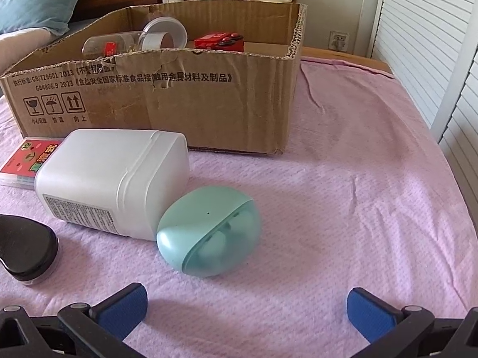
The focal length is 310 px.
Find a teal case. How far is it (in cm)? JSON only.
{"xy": [208, 231], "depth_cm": 15.1}
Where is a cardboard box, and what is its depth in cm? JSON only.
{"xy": [229, 101], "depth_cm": 18.5}
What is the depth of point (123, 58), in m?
0.168
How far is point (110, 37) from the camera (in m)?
0.255
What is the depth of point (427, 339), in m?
0.076
